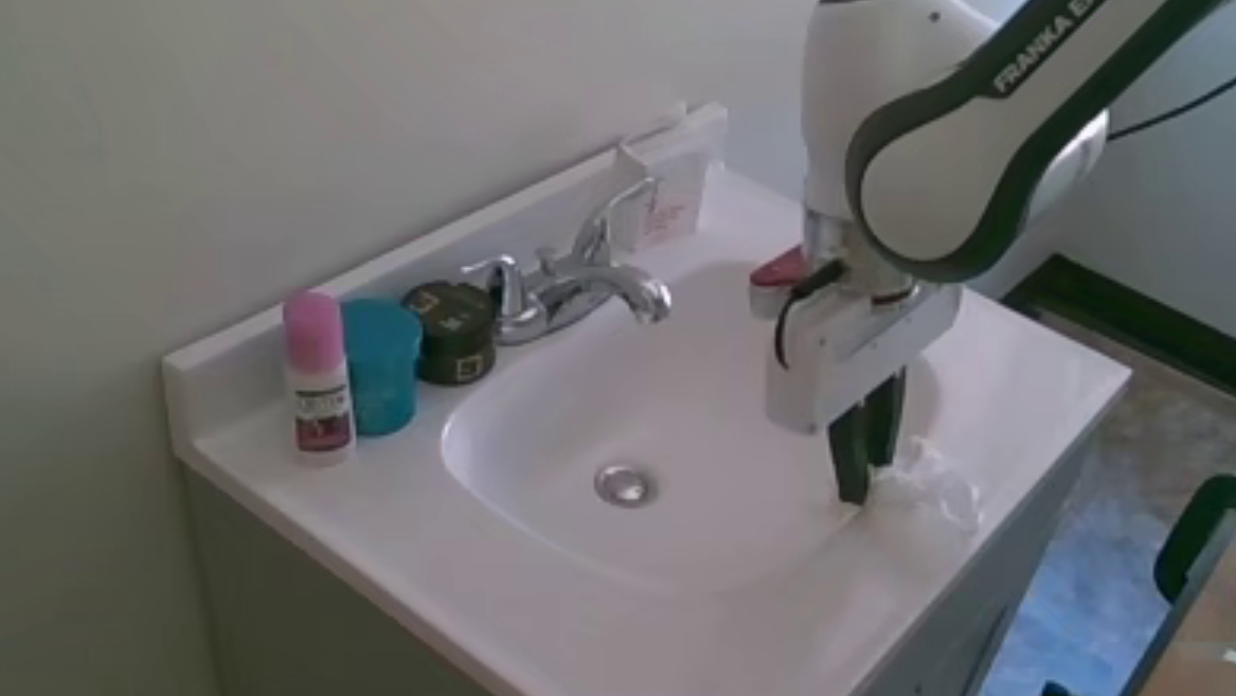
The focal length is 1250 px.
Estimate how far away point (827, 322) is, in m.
0.766
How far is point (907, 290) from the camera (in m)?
0.807
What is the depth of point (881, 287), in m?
0.784
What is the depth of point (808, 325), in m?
0.763
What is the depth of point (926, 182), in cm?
63.0
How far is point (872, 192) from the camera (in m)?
0.652
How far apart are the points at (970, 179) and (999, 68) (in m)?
0.053
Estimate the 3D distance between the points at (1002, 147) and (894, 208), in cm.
6.2
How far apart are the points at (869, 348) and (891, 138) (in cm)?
20.1
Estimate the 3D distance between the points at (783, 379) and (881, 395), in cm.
12.9
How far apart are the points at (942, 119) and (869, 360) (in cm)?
22.6
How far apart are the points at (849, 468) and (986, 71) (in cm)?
33.7
